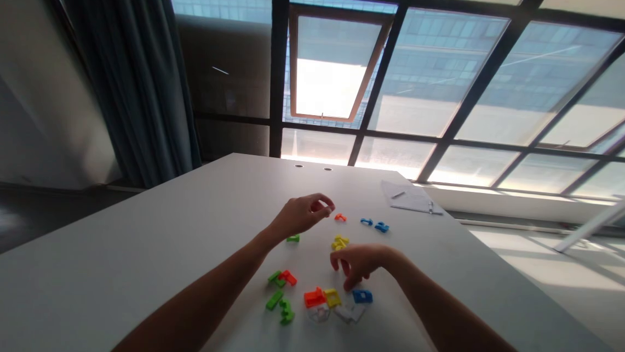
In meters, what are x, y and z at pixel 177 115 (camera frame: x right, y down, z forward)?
(-1.156, -0.690, 1.461)

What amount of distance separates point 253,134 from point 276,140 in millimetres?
244

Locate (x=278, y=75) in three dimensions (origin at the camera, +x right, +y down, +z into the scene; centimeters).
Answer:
(-27.5, -106.2, 136.9)

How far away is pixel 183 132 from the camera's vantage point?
156.4 centimetres

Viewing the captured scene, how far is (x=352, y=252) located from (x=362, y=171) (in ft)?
2.656

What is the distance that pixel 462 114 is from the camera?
1.533m

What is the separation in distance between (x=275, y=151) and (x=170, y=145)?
0.942 metres

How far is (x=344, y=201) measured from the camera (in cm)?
76.7

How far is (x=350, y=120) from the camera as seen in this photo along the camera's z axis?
2006 mm

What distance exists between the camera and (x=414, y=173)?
6.398 ft

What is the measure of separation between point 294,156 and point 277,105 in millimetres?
643

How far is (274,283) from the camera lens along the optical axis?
35.7cm

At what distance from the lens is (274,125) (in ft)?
5.384

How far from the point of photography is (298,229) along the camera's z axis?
298 mm

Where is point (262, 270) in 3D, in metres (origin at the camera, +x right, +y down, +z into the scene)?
(-0.114, 0.287, 0.390)

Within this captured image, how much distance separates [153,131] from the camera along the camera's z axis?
4.693ft
